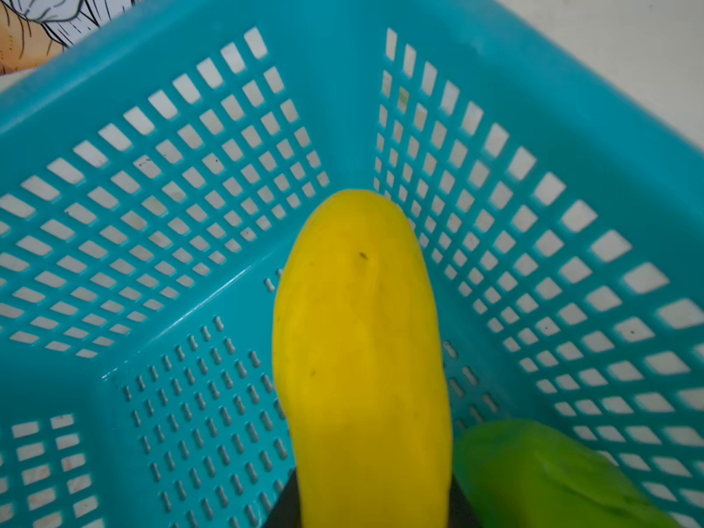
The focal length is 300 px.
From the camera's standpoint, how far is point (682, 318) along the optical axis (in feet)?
0.215

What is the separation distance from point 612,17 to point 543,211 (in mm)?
226

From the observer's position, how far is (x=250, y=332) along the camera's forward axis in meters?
0.173

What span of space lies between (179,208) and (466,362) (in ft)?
0.514

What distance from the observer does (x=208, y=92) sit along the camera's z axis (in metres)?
0.124

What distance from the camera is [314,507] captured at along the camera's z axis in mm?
62

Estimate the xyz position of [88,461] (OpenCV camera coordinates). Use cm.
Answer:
(-13.2, 9.3, 15.2)

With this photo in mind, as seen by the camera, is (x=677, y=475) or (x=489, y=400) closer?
(x=677, y=475)

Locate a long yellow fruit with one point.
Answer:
[358,342]

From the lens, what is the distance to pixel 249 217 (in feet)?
0.548

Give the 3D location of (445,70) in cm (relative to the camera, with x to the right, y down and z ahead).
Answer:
(2.9, -5.6, 9.3)

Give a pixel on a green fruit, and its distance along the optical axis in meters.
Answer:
(546, 475), 0.082 meters

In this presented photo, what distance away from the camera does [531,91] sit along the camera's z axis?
0.073m

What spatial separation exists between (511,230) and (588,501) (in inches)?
3.08

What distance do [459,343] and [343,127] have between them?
4.73 inches

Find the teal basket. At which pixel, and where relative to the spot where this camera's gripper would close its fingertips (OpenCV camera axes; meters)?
(138,206), offset (-0.097, -0.079, 0.045)

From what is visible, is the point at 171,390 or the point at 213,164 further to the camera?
the point at 171,390

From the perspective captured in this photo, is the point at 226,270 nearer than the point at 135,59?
No

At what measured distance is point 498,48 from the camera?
7.7 cm

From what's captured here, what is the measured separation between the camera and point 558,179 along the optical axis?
78mm
